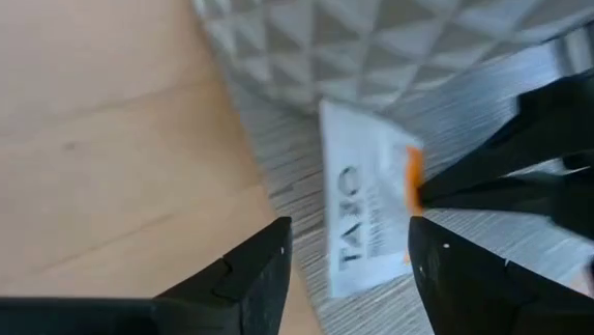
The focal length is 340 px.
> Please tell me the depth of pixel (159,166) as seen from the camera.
0.121 meters
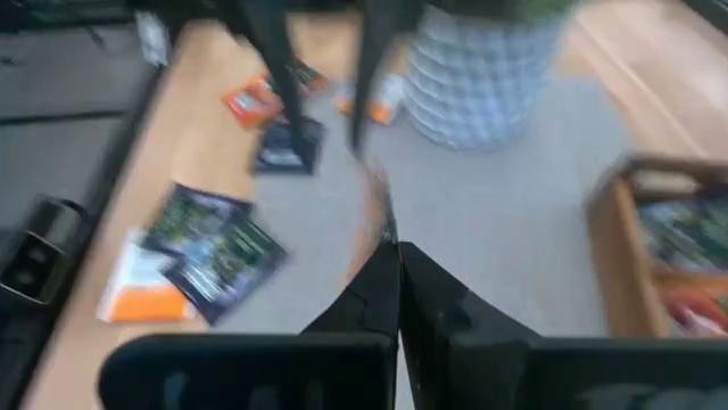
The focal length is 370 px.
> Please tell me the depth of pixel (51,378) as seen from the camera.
0.249 meters
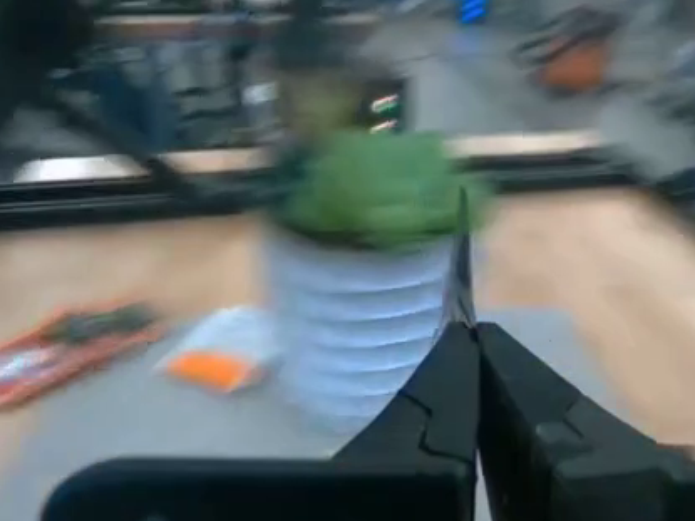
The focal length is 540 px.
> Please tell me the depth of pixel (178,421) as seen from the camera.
0.348 meters
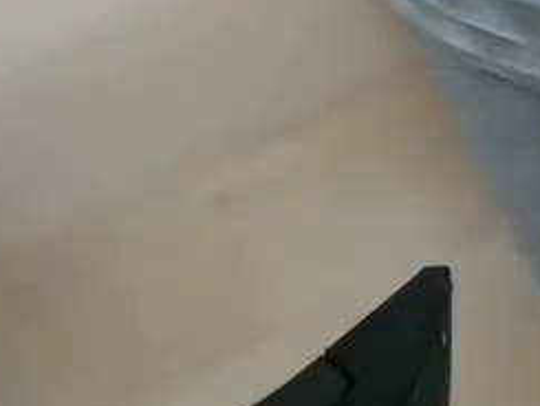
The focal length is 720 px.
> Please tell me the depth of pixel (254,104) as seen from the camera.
0.178 meters
